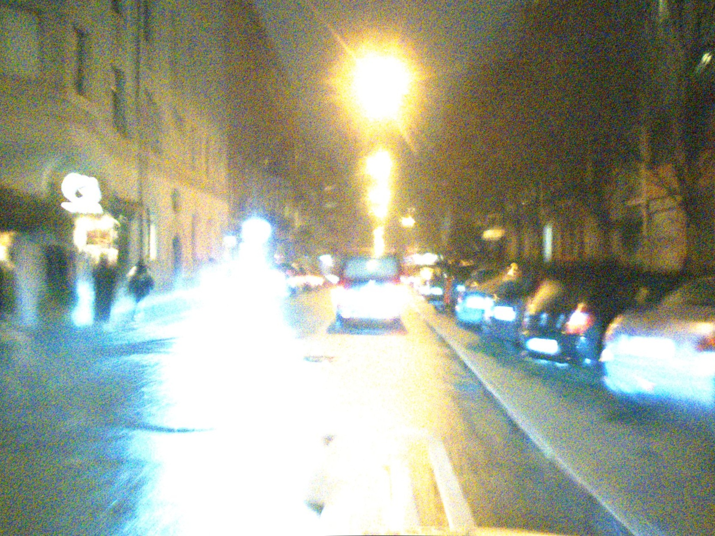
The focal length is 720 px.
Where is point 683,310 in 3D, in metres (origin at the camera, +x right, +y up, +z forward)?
(3.22, -0.40, 7.02)

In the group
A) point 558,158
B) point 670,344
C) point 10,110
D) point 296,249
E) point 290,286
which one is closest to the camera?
point 670,344

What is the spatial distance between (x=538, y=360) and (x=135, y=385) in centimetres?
531

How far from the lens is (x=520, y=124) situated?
25.0 m

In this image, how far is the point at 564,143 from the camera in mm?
24631

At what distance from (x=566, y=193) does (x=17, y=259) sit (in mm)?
18887

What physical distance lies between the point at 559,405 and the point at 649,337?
5.57 feet

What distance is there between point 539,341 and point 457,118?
2770 centimetres

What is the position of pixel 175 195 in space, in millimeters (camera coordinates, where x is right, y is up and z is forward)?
(-7471, 2854, 29933)

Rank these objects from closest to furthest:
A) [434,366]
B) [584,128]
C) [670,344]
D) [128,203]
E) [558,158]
[670,344] < [434,366] < [584,128] < [128,203] < [558,158]

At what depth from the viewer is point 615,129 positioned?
18050 millimetres

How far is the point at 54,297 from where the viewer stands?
18.0m

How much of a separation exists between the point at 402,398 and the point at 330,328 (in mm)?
9889

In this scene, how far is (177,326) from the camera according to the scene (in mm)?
18272

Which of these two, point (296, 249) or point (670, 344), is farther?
point (296, 249)

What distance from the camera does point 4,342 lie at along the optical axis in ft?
53.9

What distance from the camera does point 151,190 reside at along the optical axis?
26.2 metres

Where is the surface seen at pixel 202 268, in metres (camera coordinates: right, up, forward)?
(-7.18, -0.02, 33.78)

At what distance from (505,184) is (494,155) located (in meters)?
1.44

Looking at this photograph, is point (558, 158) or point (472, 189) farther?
point (472, 189)

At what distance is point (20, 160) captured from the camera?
17.1m

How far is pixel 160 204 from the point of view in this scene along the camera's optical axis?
27.5 metres

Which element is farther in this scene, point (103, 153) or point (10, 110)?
point (103, 153)
